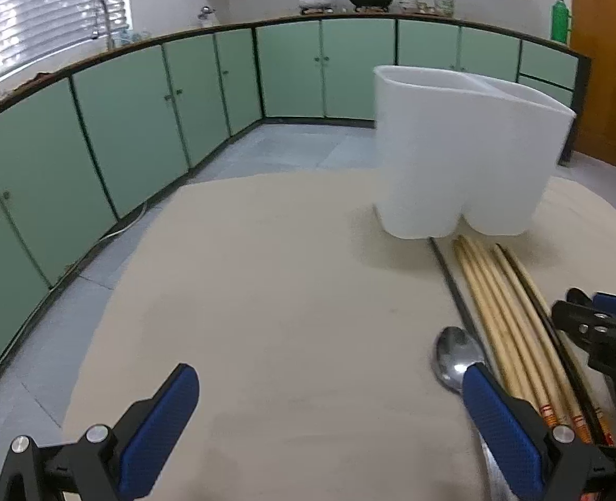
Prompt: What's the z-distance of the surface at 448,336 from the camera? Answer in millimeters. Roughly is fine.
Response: approximately 160mm

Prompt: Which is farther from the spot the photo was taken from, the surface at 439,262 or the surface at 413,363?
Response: the surface at 439,262

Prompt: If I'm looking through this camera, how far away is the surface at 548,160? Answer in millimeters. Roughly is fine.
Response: approximately 189mm

